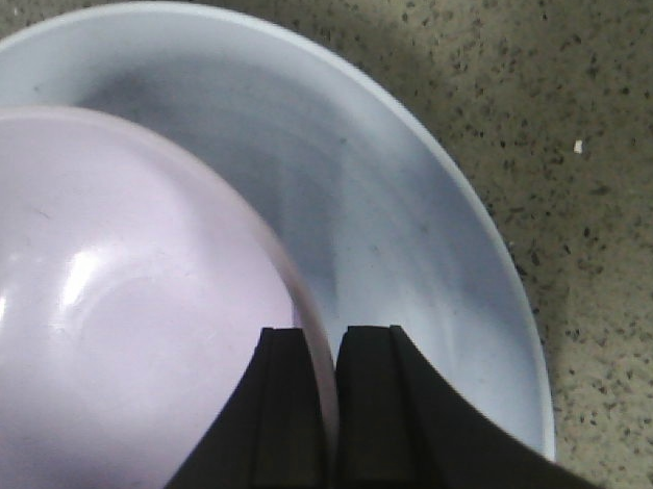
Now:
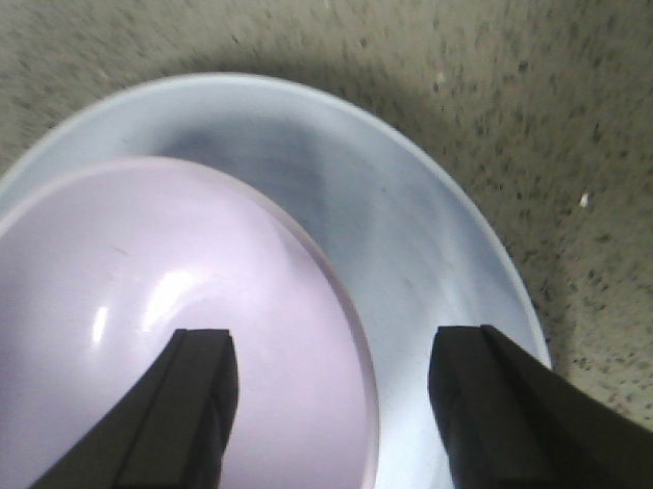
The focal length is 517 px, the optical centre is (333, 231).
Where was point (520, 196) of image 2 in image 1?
[503, 143]
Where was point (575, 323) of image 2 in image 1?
[568, 289]
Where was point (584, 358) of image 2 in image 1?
[578, 329]
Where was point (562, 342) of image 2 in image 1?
[553, 312]
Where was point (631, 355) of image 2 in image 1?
[633, 324]
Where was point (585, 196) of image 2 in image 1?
[580, 141]
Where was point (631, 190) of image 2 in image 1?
[633, 133]
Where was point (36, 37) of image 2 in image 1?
out of view
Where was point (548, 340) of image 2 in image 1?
[536, 311]
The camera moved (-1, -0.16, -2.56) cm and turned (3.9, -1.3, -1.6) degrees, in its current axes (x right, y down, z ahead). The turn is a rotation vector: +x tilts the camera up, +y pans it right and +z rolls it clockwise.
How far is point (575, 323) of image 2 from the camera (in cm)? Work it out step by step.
Same point in image 1: (568, 289)
Lens distortion: small
With the camera's turn undone = (568, 289) rotated by (-3.9, 1.3, 1.6) degrees = (583, 333)
Parallax in y = 333 − 323 = 10 px
Pixels from centre = 333 − 231 = 102 px
Depth = (focal length × move down − pixels from centre × move ahead) / parallax = (517 × (-0.16) − 102 × (-2.56)) / 10 = (-82.72 − (-261.12)) / 10 = 178.4 / 10 = 17.8 cm
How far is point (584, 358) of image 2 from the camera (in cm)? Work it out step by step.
Same point in image 1: (578, 329)
Lens distortion: small
With the camera's turn undone = (578, 329) rotated by (-3.9, 1.3, 1.6) degrees = (593, 375)
Parallax in y = 375 − 358 = 17 px
Pixels from centre = 375 − 231 = 144 px
Depth = (focal length × move down − pixels from centre × move ahead) / parallax = (517 × (-0.16) − 144 × (-2.56)) / 17 = (-82.72 − (-368.64)) / 17 = 285.92 / 17 = 16.8 cm
